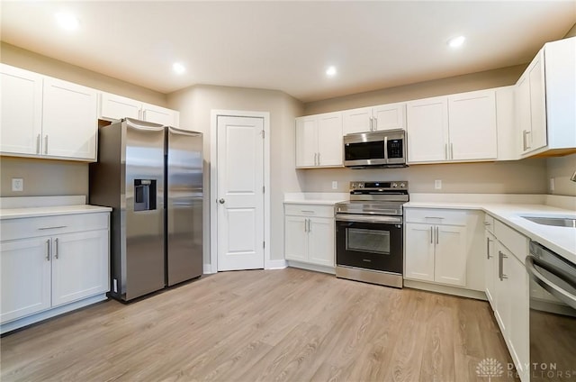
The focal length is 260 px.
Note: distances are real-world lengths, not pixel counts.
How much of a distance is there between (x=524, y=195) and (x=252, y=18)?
10.7 feet

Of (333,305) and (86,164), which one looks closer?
(333,305)

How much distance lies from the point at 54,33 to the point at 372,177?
368 centimetres

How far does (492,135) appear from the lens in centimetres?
270

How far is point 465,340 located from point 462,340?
25mm

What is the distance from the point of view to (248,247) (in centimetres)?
350

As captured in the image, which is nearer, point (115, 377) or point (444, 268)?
point (115, 377)

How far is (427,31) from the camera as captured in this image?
88.4 inches

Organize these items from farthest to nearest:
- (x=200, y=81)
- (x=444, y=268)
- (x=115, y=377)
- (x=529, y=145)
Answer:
(x=200, y=81) > (x=444, y=268) > (x=529, y=145) > (x=115, y=377)

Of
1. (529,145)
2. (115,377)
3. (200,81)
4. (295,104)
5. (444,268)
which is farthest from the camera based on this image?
(295,104)

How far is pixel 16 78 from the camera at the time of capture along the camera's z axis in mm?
2221

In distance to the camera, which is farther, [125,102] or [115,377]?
[125,102]

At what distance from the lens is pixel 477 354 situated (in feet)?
5.61

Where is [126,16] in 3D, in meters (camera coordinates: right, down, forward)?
(-1.29, -1.39, 2.06)

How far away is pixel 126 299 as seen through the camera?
2475mm

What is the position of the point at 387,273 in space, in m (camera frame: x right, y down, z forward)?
(1.11, 0.92, 2.88)

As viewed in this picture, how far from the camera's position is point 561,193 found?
238 cm

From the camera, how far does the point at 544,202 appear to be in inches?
105

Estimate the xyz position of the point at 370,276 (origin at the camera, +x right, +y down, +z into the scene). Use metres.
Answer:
(0.95, 0.98, 2.97)

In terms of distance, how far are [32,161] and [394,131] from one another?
151 inches

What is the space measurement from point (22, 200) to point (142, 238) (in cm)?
112

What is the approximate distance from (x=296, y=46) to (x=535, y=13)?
1.91m

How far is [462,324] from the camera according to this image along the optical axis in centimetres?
208
